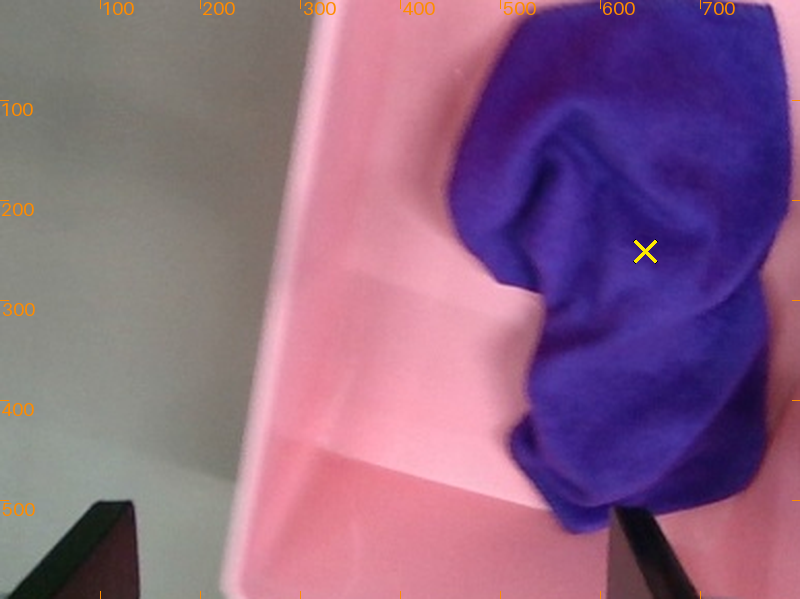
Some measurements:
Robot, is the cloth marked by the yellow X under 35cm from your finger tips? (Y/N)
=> Y
